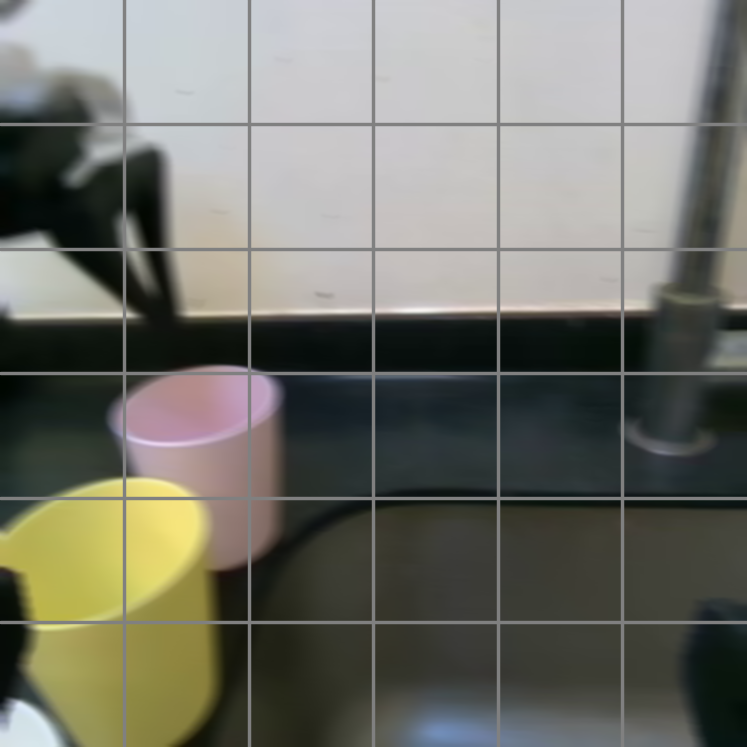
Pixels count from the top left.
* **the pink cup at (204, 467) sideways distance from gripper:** left 75 millimetres
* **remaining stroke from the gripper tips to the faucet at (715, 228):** 273 millimetres
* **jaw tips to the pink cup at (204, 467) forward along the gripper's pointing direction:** 146 millimetres
